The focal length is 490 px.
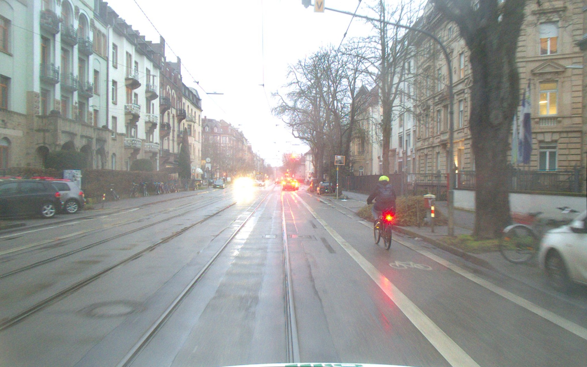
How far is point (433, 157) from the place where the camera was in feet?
159

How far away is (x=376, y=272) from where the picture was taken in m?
8.62

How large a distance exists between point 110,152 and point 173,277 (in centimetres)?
4396

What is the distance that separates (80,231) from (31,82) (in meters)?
22.9

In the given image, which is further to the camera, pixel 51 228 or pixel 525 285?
pixel 51 228

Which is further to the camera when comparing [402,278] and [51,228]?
[51,228]

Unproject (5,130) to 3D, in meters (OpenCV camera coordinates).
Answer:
(-18.02, -2.93, 30.43)

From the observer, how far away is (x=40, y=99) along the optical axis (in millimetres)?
33724

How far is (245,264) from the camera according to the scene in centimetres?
903

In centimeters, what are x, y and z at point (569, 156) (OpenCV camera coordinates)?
(1791, -153, 3259)

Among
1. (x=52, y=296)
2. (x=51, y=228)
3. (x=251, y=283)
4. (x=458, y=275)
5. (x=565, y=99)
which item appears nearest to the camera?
(x=52, y=296)

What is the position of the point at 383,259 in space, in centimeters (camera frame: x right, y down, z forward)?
(173, 152, 1002)

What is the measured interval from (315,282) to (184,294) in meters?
1.96

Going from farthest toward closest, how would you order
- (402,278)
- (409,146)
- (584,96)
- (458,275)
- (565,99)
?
(409,146) > (565,99) > (584,96) > (458,275) > (402,278)

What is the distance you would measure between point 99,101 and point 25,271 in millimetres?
41192

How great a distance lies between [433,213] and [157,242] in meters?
10.3

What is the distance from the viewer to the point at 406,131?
5937 centimetres

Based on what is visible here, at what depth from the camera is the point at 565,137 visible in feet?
107

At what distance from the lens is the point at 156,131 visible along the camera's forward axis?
66805 millimetres

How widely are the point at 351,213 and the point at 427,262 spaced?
49.8 feet

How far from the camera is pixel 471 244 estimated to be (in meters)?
11.3

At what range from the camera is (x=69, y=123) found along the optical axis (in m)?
34.8

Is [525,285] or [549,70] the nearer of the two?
[525,285]
